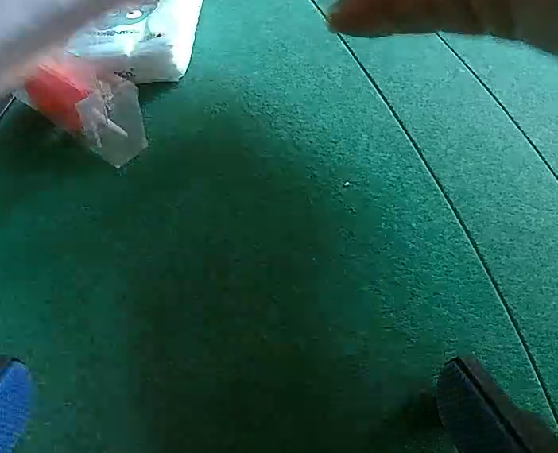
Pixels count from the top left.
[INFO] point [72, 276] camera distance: 14.4 cm
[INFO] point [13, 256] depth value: 14.8 cm
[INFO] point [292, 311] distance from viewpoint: 13.6 cm
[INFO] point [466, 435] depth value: 9.7 cm
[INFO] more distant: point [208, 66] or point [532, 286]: point [208, 66]
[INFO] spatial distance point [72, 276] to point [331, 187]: 8.9 cm
